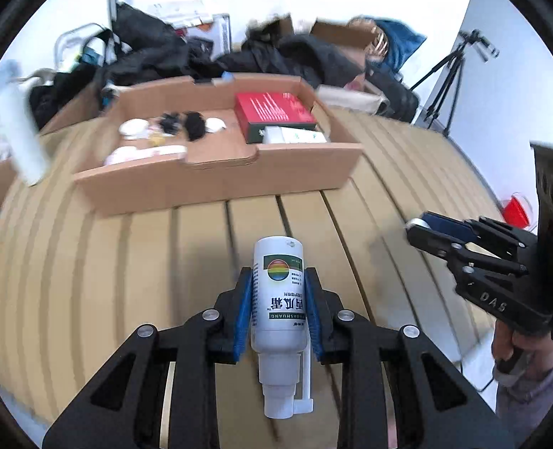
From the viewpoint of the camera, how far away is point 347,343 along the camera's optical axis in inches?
2.68

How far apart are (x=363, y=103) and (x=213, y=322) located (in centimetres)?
61.2

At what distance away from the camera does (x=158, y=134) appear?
28.3cm

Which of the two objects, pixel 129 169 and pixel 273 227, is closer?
pixel 129 169

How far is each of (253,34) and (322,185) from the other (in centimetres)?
69.3

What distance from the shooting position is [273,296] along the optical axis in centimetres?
10.1

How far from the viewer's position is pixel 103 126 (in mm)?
200

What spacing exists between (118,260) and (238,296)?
16.8cm

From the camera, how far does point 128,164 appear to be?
165 millimetres

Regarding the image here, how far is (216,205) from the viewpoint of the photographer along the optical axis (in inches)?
9.33

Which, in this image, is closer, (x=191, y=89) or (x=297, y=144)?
(x=297, y=144)

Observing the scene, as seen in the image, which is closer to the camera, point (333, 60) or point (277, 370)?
point (277, 370)

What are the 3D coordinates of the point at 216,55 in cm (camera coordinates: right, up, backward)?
(-22.6, 62.3, -61.4)

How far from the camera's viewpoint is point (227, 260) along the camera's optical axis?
0.672 feet

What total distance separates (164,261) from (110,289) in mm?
67

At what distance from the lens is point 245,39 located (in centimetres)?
61.8

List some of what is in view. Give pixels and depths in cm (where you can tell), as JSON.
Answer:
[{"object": "red carton", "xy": [272, 106], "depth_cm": 30.3}, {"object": "tripod", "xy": [447, 80]}, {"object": "white carton", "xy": [293, 135], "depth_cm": 25.5}, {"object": "open cardboard box", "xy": [215, 185], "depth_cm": 21.9}, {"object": "white spray bottle", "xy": [277, 301], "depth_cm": 10.0}, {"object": "slatted table", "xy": [118, 276], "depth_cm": 17.2}]

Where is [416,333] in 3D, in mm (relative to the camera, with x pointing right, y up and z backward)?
(52, -41, -62)
